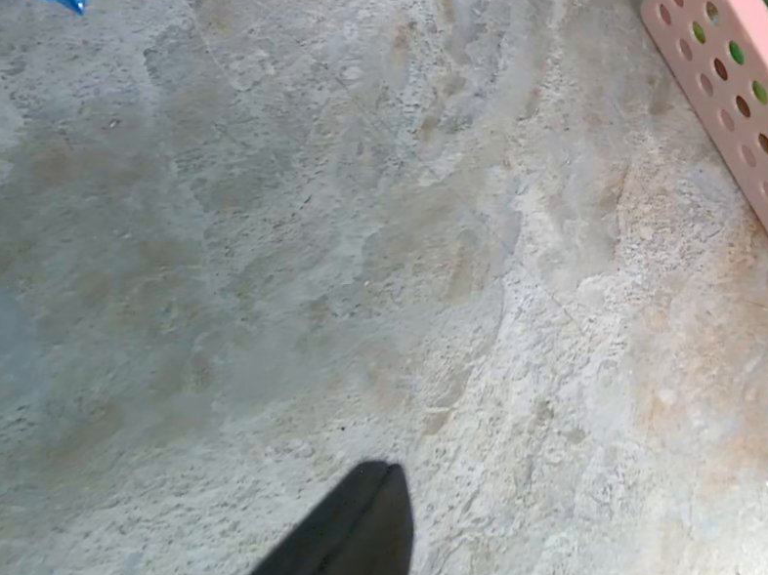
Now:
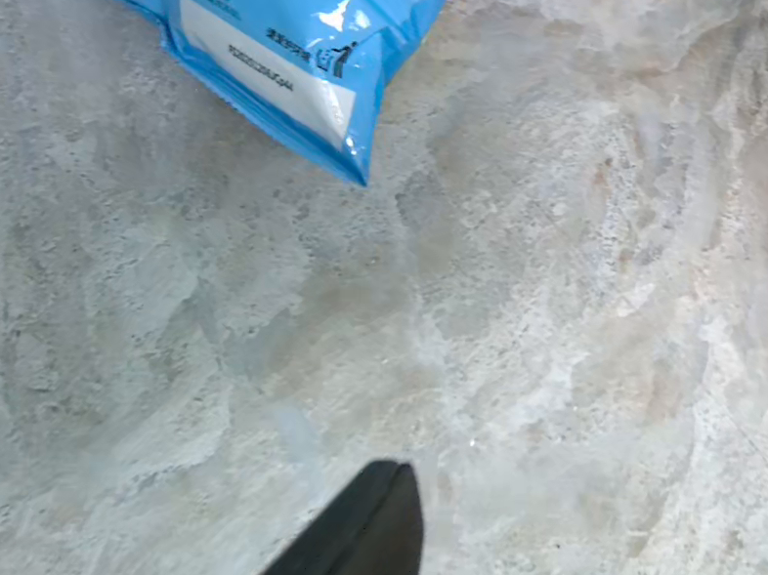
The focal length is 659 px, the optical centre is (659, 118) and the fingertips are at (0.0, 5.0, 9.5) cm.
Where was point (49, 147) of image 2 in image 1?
out of view
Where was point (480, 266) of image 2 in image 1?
[252, 131]
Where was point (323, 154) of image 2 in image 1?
out of view
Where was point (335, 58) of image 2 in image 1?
out of view
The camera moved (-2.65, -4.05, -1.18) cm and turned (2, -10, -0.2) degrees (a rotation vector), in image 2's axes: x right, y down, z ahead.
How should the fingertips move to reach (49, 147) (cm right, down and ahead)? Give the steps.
Same point in image 1: out of view, so can't triangulate
Depth by eye ≈ 23.6 cm
Right of the camera = (x - centre x) × depth / focal length = (49 - 659) × 23.6 / 659 = -21.8 cm
Down from the camera = (y - centre y) × depth / focal length = (147 - 118) × 23.6 / 659 = 1.0 cm
Offset = (right, down, depth) - fingertips = (-21.8, 1.0, 23.6) - (0.0, 5.0, 9.5) = (-21.8, -4.0, 14.1) cm
Would closing now pinch that exact spot? no
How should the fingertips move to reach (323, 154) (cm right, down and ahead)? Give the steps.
Same point in image 1: out of view, so can't triangulate
Depth by eye ≈ 21.0 cm
Right of the camera = (x - centre x) × depth / focal length = (323 - 659) × 21.0 / 659 = -10.7 cm
Down from the camera = (y - centre y) × depth / focal length = (154 - 118) × 21.0 / 659 = 1.1 cm
Offset = (right, down, depth) - fingertips = (-10.7, 1.1, 21.0) - (0.0, 5.0, 9.5) = (-10.7, -3.9, 11.5) cm
Would closing now pinch that exact spot? no
